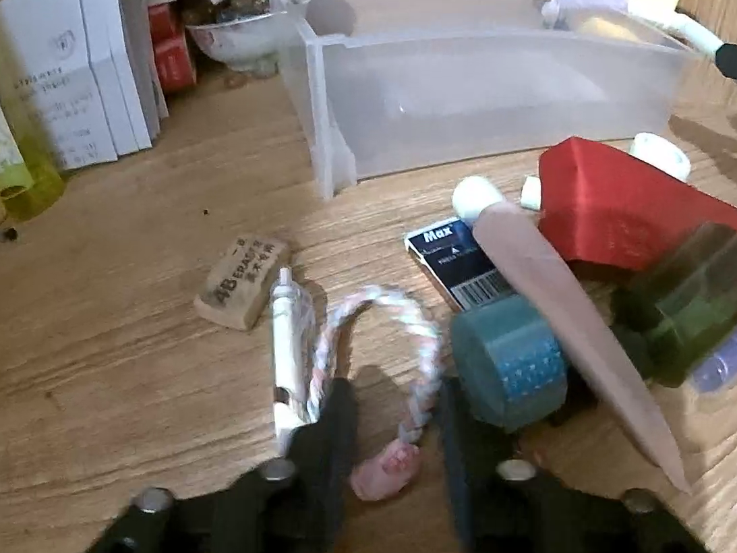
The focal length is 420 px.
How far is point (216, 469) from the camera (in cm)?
11.4
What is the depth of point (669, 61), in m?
0.19
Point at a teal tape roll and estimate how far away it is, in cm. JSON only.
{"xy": [510, 357], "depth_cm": 10.0}
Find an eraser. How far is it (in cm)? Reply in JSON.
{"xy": [241, 279], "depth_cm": 14.8}
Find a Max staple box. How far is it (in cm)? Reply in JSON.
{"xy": [456, 262], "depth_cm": 15.9}
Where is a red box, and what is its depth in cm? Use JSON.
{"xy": [628, 202], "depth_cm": 14.8}
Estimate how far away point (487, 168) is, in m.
0.21
